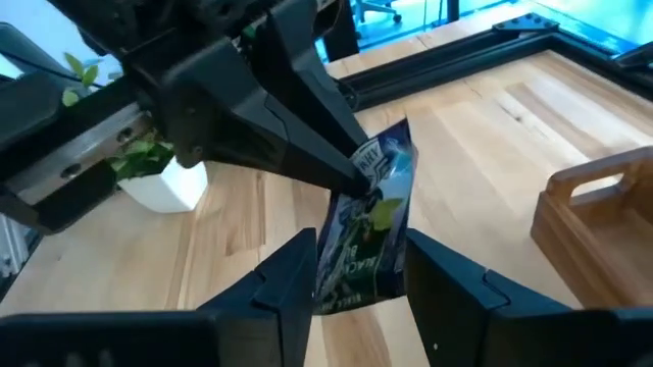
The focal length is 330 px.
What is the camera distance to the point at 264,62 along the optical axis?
141 millimetres

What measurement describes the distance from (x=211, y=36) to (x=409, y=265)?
0.099 metres

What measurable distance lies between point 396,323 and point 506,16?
1.650 feet

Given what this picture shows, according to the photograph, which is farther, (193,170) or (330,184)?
(193,170)

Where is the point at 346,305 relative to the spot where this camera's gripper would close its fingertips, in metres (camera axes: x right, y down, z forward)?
(-0.006, 0.023, 0.005)

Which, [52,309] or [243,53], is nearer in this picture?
[243,53]

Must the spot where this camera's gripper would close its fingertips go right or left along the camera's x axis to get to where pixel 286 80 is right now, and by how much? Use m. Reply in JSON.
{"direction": "left", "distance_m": 0.030}

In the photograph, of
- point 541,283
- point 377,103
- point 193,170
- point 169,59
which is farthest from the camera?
point 377,103

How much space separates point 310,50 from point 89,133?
8.7cm

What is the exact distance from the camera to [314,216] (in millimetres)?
336

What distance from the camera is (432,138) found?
373 millimetres

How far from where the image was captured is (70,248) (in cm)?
40.5

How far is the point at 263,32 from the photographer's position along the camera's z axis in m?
0.131

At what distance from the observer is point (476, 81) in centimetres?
43.1

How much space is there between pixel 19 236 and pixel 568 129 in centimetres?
64.8

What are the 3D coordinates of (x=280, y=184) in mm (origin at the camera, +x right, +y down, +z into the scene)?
(-62, -1, 386)

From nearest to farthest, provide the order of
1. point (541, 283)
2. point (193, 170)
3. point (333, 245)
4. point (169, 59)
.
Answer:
point (169, 59)
point (333, 245)
point (541, 283)
point (193, 170)

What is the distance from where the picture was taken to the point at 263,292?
0.209 ft

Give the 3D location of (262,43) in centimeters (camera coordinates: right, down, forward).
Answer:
(-2.9, -5.8, 13.5)

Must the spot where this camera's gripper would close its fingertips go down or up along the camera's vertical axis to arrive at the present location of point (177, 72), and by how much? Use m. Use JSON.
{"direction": "up", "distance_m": 0.053}

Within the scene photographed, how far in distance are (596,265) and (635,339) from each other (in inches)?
7.88

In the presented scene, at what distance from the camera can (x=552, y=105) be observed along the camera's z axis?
1.186 feet

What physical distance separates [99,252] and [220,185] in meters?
0.159

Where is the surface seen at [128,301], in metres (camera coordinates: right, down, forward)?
(-0.201, 0.114, 0.320)

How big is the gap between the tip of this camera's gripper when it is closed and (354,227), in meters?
0.015

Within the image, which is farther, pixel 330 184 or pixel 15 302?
pixel 15 302

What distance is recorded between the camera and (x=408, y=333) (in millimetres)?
231
